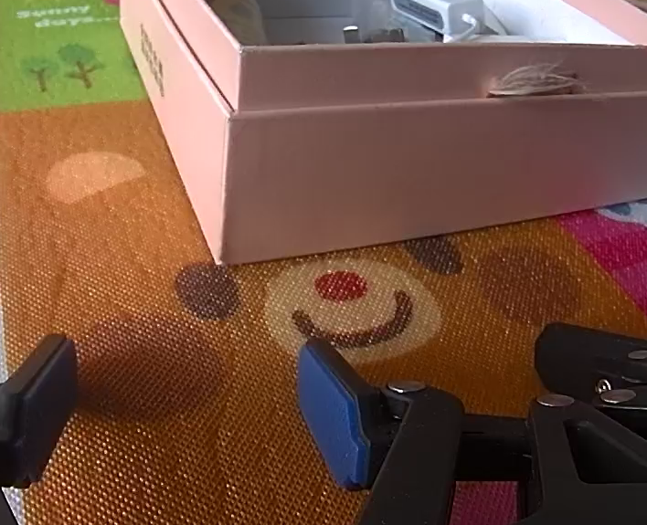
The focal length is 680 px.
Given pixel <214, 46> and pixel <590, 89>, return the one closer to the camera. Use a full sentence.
Between pixel <214, 46> and pixel <590, 89>, the one that comes first in depth is pixel <214, 46>.
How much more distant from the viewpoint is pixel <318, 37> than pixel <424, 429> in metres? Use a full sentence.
How much farther pixel <318, 37> is than pixel <424, 429> from the camera: 0.254 meters.
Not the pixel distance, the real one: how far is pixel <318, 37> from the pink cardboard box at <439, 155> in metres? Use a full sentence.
A string stretched from pixel <318, 37> to the pink cardboard box at <439, 155> would measure 0.169 meters.
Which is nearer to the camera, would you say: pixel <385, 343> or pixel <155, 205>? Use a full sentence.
Between pixel <385, 343> and pixel <155, 205>, the one closer to the camera is pixel <385, 343>.
